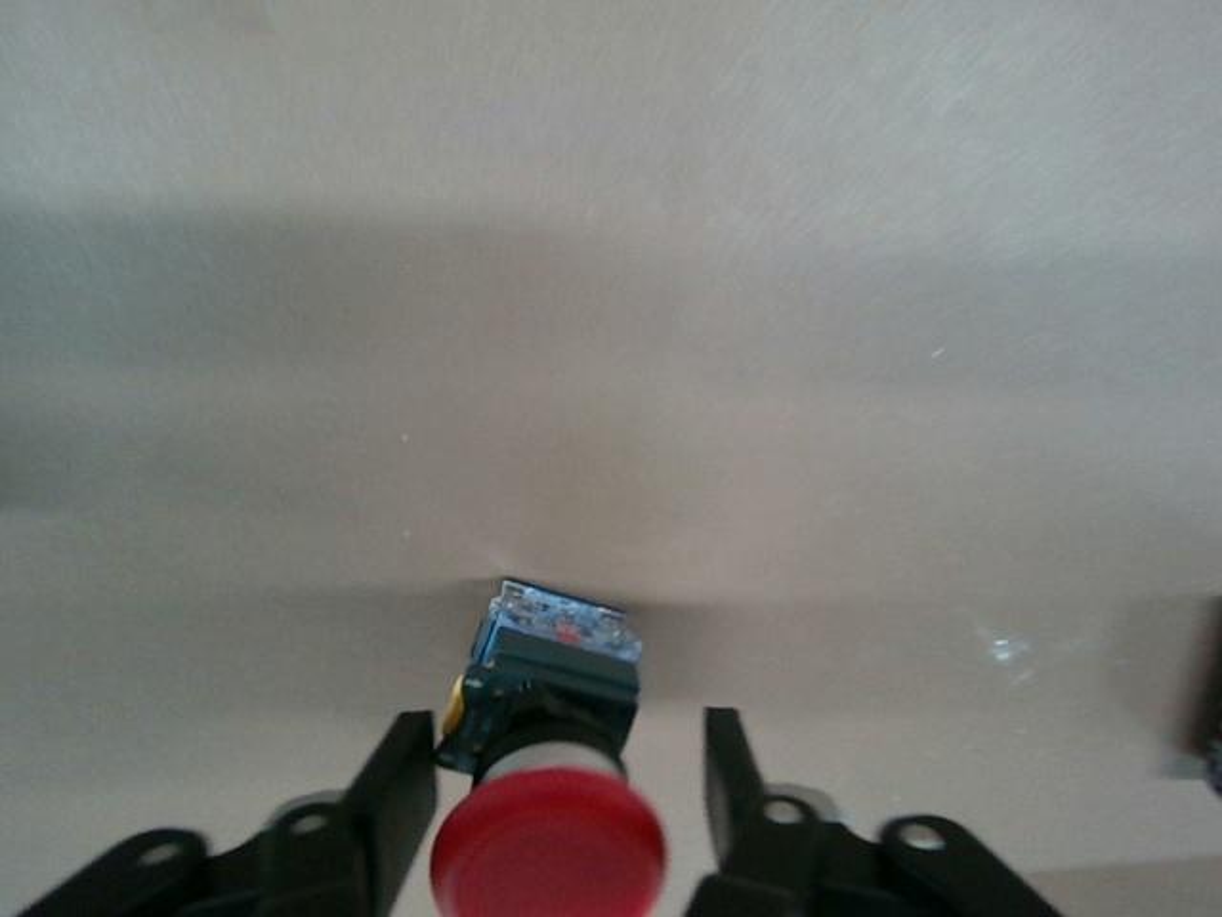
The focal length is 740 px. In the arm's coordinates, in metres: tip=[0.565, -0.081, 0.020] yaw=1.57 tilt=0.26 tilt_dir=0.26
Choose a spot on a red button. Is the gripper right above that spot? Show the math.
Red button: at (550, 755)
Spot straight below the gripper: (568, 667)
Offset right in the image ≈ -0.002 m
Offset up in the image ≈ 0.025 m (measured in the arm's xy plane; from this camera angle, the point appears below the landing spot)
Image right, in the arm's axes = (cos(yaw), sin(yaw)) = (cos(1.57), sin(1.57)) = (0.001, 1.000)
Image up, in the arm's axes = (-sin(yaw), cos(yaw)) = (-1.000, 0.001)
Move = offset right × image right + offset up × image up = -0.002 × (0.001, 1.000) + 0.025 × (-1.000, 0.001) = (-0.025, -0.002) m
Goal = tip + move = (0.565, -0.081) + (-0.025, -0.002) = (0.540, -0.083) m
Distance to move = √((-0.025)² + (-0.002)²) = 0.025 m
Lined up (within 0.02 m)? 0.025 ≥ 0.02, so no
